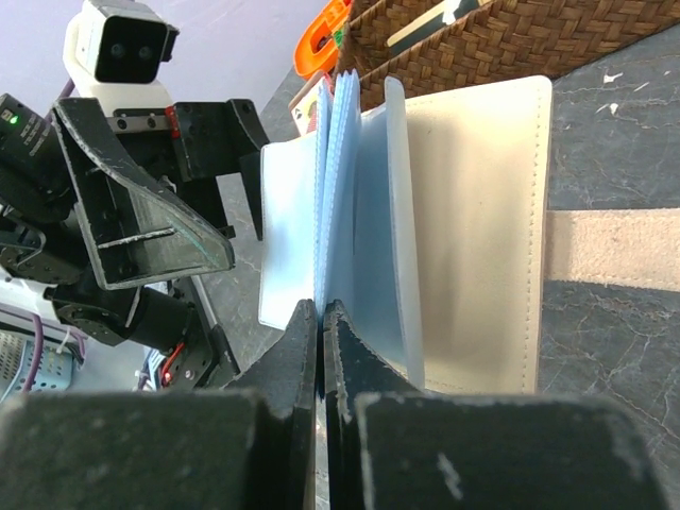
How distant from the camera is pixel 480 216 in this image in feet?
0.499

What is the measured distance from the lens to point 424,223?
164 mm

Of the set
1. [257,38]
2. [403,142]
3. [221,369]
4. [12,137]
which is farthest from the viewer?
[257,38]

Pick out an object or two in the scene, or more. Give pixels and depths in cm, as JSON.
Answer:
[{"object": "beige cover", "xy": [485, 213], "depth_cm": 15.1}]

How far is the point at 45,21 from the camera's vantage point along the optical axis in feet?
1.965

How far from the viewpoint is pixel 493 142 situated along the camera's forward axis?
0.149 metres

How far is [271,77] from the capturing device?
2.488 ft

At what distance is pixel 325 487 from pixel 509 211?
0.111 metres

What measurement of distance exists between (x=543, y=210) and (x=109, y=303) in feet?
1.385

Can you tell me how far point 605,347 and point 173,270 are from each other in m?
0.216

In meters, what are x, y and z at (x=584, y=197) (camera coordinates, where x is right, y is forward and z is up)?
(0.142, 0.269, 0.034)

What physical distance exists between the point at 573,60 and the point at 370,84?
13.9 cm

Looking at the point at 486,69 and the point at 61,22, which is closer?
the point at 486,69

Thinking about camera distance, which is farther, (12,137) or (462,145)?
(12,137)

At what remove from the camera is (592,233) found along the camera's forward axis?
0.446 ft

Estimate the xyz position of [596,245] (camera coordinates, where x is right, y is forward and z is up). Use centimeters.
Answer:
(7.5, 13.6, 0.3)

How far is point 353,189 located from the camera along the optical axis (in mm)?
143

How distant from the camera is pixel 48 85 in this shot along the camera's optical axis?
630 millimetres
